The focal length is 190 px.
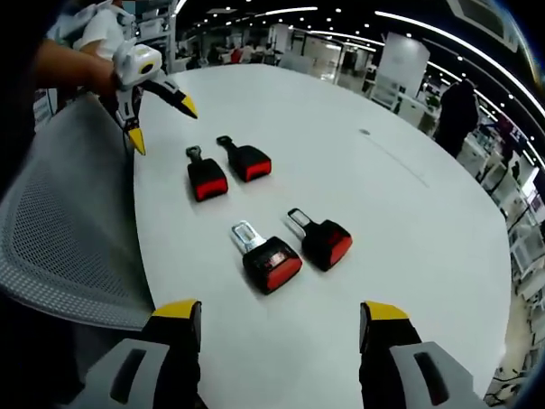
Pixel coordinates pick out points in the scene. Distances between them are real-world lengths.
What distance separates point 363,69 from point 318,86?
3.785m

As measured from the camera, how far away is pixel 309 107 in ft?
1.980

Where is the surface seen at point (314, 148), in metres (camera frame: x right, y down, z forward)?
(0.092, -0.123, 0.401)

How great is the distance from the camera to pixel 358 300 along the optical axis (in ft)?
0.625

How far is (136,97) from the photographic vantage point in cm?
22.8

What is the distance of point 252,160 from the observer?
29.5 cm

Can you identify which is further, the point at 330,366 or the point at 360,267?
the point at 360,267

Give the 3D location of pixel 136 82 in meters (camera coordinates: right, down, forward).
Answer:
(-0.226, -0.207, 0.210)

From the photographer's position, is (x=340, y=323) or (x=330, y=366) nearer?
(x=330, y=366)

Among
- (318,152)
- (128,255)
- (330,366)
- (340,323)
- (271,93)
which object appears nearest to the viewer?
(330,366)

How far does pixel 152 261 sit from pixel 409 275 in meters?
0.352

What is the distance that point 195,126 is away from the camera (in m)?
0.430

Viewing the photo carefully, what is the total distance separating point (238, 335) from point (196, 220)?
0.156 metres

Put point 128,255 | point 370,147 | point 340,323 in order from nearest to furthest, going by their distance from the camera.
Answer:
point 340,323
point 128,255
point 370,147

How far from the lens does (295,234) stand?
0.247 metres

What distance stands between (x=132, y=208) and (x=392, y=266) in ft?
1.364

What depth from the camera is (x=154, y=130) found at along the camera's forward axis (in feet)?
1.369

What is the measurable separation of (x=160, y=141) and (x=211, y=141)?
0.133 m

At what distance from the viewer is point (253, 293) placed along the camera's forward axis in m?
0.189

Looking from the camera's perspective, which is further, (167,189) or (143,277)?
(167,189)

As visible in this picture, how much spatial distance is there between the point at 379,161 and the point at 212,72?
122.7 cm

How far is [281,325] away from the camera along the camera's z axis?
0.168 m

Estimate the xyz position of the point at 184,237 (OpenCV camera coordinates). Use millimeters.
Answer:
(-113, 41, 225)
